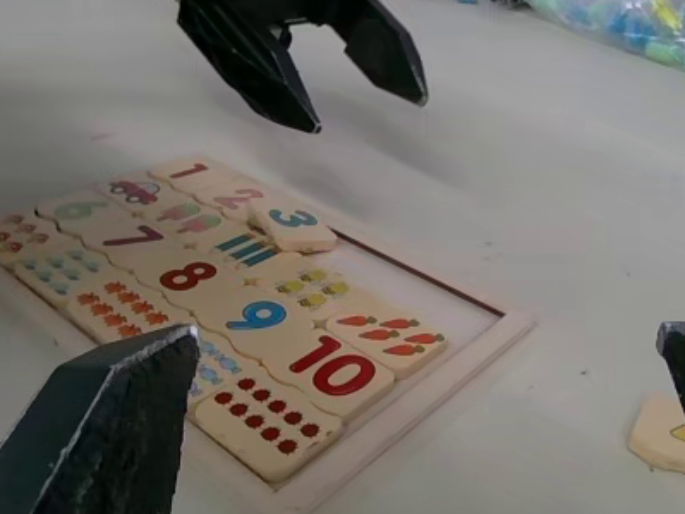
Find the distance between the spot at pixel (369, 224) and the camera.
0.309 m
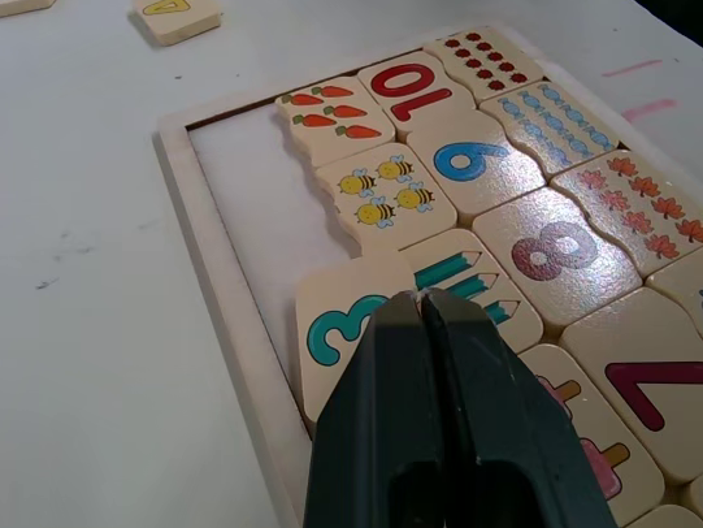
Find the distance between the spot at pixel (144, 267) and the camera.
0.138 m
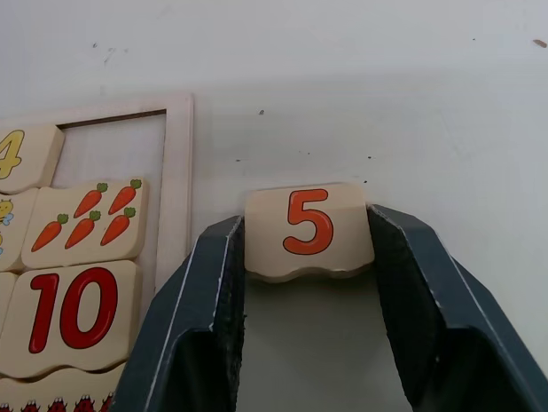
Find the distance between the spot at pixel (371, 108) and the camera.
0.123 m
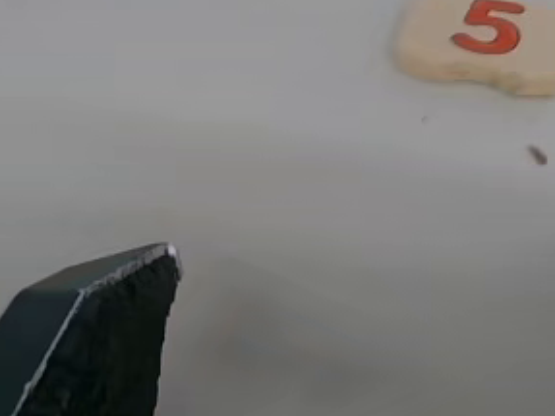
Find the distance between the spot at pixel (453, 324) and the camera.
0.110 m
